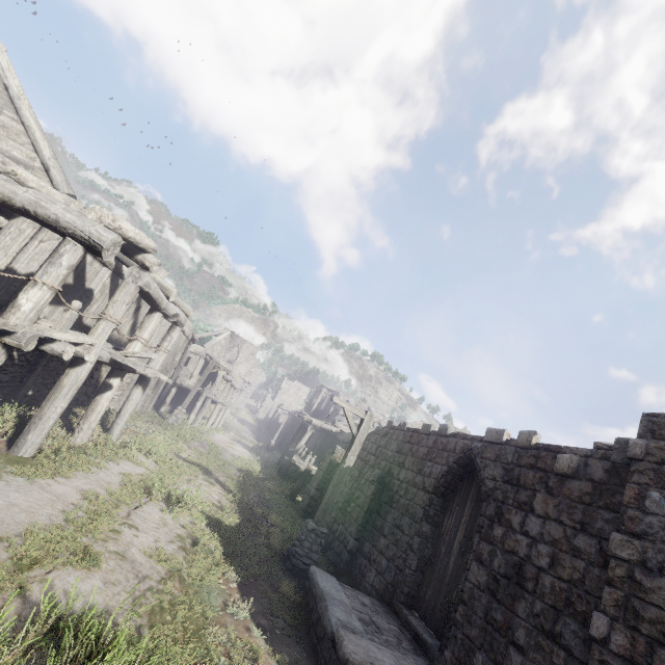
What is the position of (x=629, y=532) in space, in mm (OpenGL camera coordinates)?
(4151, -2799, -4652)

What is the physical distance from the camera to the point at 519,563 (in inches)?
240

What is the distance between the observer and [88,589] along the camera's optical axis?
4453 mm

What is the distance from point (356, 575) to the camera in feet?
33.2

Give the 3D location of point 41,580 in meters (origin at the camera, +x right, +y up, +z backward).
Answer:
(-3.70, -3.15, -4.22)

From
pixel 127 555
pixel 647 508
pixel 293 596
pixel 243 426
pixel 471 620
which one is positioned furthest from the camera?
pixel 243 426

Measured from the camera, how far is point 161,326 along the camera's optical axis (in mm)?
17219

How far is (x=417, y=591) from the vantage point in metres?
8.31

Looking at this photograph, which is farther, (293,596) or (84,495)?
(293,596)

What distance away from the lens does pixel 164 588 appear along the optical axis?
5254mm

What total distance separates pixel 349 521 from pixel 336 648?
637 centimetres

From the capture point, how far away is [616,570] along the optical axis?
14.9ft

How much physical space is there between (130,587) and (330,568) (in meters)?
7.05

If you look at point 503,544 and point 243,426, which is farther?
point 243,426

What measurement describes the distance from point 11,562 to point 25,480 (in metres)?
2.36

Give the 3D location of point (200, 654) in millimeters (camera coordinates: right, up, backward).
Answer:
(-1868, -4534, -4688)

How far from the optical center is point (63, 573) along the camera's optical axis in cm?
452

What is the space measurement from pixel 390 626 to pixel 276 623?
2.62 m

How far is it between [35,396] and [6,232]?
197 inches

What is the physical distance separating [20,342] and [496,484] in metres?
9.60

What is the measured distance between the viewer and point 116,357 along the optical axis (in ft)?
28.5

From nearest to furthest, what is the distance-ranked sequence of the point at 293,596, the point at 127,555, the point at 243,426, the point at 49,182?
the point at 127,555
the point at 293,596
the point at 49,182
the point at 243,426

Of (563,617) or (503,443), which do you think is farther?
(503,443)
